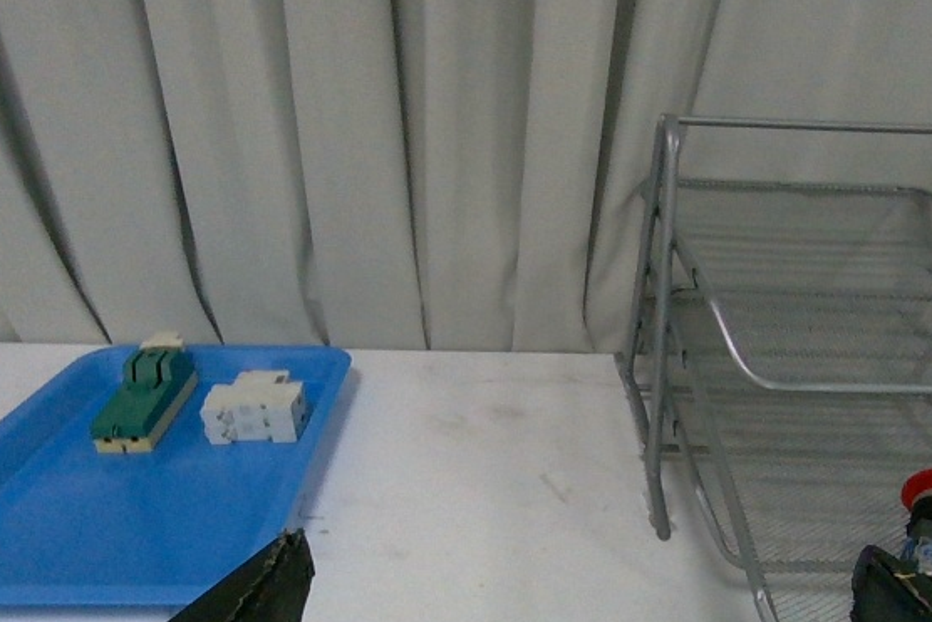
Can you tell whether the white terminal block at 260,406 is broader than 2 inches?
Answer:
yes
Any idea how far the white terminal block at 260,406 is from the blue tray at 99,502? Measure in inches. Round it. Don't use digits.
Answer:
five inches
